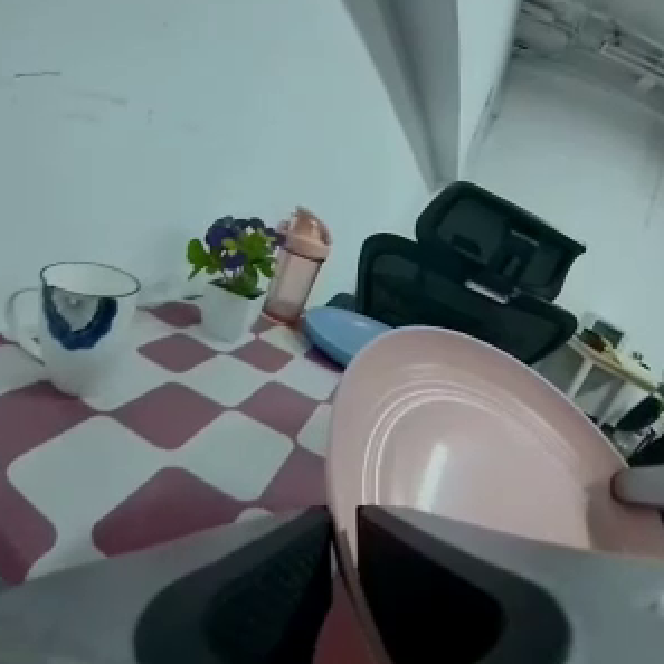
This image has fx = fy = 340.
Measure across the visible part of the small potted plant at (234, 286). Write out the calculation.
Physical size ≈ 15.2 cm
Opposite edges: (234, 220), (234, 340)
Size in the image = 340 - 220 = 120 px
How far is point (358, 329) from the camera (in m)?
0.653
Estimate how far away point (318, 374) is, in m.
0.444
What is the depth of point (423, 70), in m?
0.903
